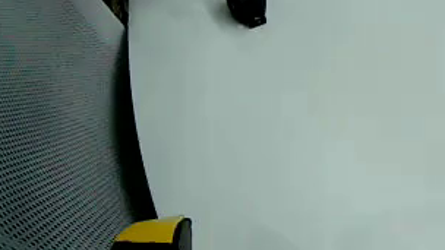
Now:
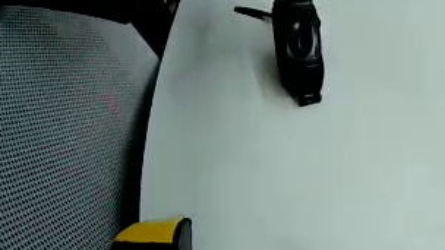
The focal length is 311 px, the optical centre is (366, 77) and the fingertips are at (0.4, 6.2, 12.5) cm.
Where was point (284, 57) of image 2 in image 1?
out of view
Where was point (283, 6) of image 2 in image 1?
out of view
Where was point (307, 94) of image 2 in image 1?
[255, 17]
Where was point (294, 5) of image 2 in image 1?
out of view
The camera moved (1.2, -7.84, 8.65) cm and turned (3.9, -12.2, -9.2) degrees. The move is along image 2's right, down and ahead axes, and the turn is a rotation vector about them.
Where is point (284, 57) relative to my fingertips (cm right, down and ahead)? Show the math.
Match in image 1: out of view, so can't triangulate
Depth ≈ 30.0 cm
Right of the camera = (x - centre x) × depth / focal length = (284 - 366) × 30.0 / 311 = -7.9 cm
Down from the camera = (y - centre y) × depth / focal length = (57 - 77) × 30.0 / 311 = -1.9 cm
Offset = (right, down, depth) - fingertips = (-7.9, -1.9, 30.0) - (0.4, 6.2, 12.5) = (-8.3, -8.1, 17.5) cm
Is that point where the fingertips would close? no
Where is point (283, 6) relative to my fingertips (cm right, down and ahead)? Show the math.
Match in image 1: out of view, so can't triangulate
Depth ≈ 29.9 cm
Right of the camera ≈ -8.3 cm
Down from the camera ≈ -7.2 cm
Offset = (right, down, depth) - fingertips = (-8.3, -7.2, 29.9) - (0.4, 6.2, 12.5) = (-8.7, -13.4, 17.4) cm
Is that point where the fingertips would close? no
